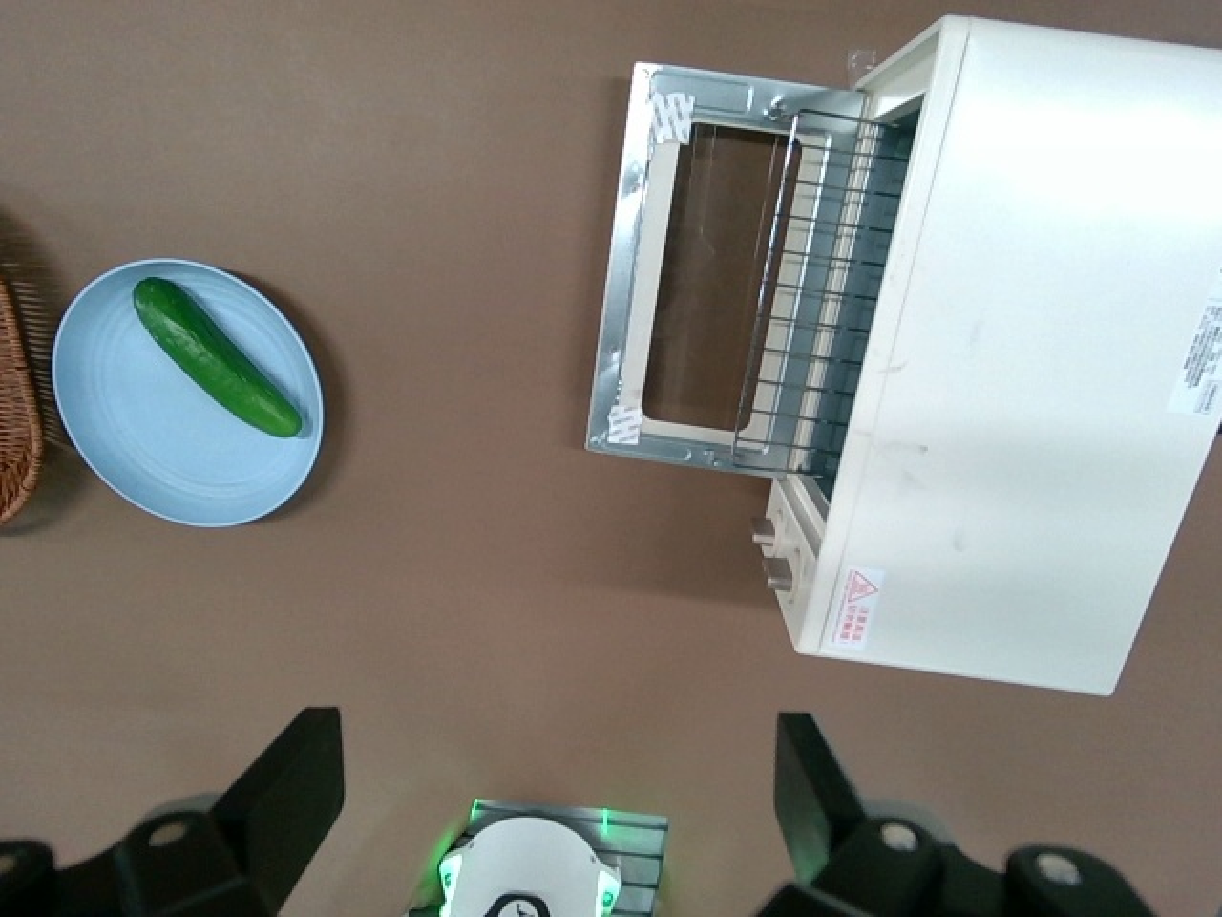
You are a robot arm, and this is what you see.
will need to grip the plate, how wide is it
Just about 227mm.
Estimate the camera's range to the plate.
Somewhere near 630mm.
